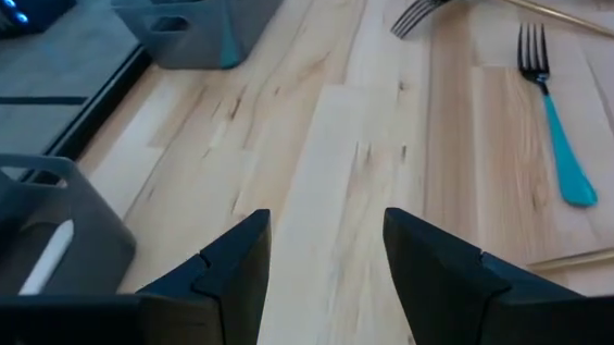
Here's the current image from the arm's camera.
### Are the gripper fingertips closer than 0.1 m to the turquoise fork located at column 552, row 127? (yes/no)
no

